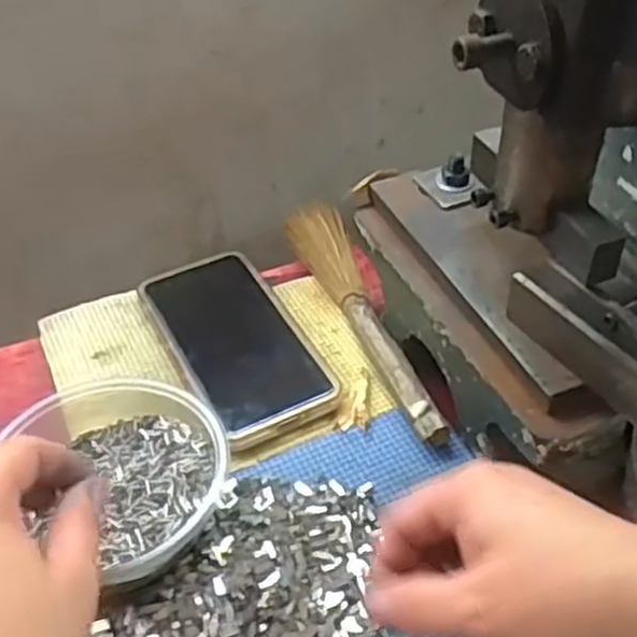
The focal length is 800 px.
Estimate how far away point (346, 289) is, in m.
0.500
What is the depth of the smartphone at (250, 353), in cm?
48.8
